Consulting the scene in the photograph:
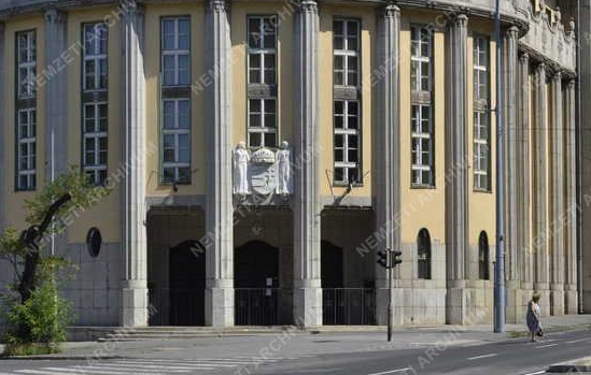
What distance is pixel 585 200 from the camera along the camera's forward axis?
226ft

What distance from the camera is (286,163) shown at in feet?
159

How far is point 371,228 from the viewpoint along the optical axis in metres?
50.8

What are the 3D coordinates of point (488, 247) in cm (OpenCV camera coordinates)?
(735, 230, 5379)

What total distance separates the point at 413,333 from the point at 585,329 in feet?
24.1

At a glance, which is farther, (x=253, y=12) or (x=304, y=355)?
(x=253, y=12)

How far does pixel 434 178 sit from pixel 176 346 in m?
14.0

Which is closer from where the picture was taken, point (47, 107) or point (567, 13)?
point (47, 107)

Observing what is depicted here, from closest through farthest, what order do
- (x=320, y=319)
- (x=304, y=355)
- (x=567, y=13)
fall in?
(x=304, y=355)
(x=320, y=319)
(x=567, y=13)

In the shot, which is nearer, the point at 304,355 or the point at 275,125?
the point at 304,355

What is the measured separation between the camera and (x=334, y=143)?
163 ft

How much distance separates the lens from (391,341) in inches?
1632

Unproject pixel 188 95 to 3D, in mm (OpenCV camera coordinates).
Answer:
(-3763, -3269, 49076)

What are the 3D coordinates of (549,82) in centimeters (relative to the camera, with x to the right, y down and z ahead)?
(1180, -491, 6531)

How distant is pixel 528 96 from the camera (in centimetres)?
5968

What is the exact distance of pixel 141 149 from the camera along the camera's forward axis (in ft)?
160

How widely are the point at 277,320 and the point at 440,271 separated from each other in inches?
244

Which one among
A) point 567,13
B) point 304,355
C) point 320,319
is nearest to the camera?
point 304,355

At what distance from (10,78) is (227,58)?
357 inches

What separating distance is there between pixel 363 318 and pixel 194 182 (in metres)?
7.82

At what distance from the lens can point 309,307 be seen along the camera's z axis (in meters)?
47.9

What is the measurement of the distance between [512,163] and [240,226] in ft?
41.2

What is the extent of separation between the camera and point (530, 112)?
6169 cm
